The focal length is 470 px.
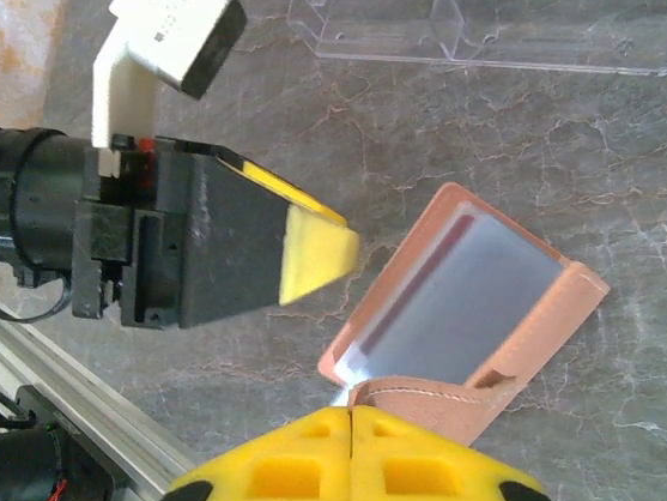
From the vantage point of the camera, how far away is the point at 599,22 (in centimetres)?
20.0

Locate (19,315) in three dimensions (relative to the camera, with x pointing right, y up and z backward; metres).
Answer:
(-0.346, -0.072, -0.528)

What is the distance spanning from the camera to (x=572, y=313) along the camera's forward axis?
0.584 feet

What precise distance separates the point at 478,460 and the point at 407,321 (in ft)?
0.430

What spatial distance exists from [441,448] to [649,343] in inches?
5.80

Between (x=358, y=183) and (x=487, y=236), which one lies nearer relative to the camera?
(x=487, y=236)

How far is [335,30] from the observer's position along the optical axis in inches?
11.61

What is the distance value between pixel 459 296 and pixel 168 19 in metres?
0.152

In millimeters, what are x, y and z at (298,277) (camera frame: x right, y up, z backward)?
(-12, -9, -165)

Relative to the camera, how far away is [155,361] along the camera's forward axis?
364 millimetres

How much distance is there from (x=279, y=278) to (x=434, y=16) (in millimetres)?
179

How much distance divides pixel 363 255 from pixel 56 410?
1.168ft

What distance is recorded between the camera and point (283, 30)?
0.325m

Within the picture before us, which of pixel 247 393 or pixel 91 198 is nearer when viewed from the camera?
pixel 91 198

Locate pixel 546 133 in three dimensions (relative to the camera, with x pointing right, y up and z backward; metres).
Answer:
(0.097, 0.053, -0.208)

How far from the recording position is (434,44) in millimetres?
250

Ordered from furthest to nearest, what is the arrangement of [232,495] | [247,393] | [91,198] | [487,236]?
[247,393], [487,236], [91,198], [232,495]

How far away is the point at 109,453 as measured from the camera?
0.385 metres

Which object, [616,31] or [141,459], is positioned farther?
[141,459]

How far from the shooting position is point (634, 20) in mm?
192

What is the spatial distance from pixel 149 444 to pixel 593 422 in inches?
12.15

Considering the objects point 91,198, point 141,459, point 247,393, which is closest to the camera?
point 91,198

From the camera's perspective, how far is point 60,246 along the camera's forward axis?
18.2cm
